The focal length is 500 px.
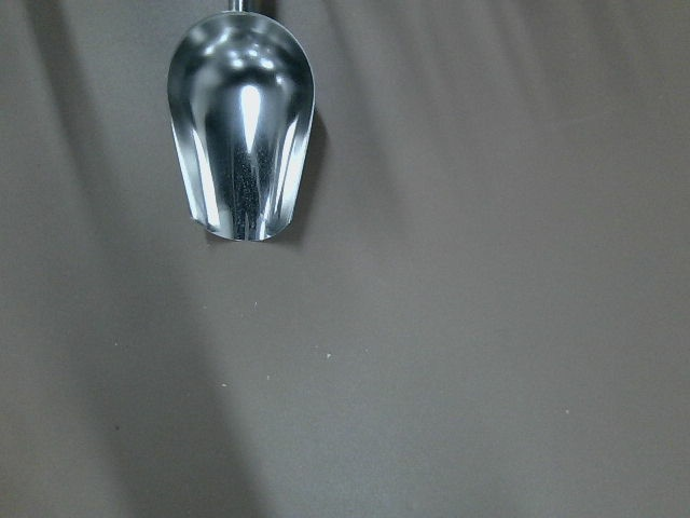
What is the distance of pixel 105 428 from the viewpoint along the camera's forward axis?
0.348 meters

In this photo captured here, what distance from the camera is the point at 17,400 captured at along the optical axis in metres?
0.345

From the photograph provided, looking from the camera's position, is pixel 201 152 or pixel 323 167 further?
pixel 323 167

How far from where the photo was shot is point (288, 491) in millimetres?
355

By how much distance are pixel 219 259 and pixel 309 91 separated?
0.133m

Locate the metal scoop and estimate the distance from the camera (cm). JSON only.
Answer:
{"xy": [244, 131], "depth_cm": 33.4}

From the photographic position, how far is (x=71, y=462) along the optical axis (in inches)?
13.62

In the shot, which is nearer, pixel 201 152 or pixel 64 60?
pixel 201 152

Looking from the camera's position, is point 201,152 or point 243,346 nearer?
point 201,152

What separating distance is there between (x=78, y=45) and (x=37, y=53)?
0.095 ft

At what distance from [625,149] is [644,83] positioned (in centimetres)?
5.4

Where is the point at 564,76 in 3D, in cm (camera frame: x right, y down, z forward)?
(16.5, -13.7, 37.7)

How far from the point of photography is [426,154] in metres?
0.369

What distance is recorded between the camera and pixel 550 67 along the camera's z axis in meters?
0.377

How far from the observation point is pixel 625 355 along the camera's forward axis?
1.230 feet

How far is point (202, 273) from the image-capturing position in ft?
1.167

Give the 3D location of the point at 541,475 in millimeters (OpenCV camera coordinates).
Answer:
(144, 161, 368)

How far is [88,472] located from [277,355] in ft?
0.501
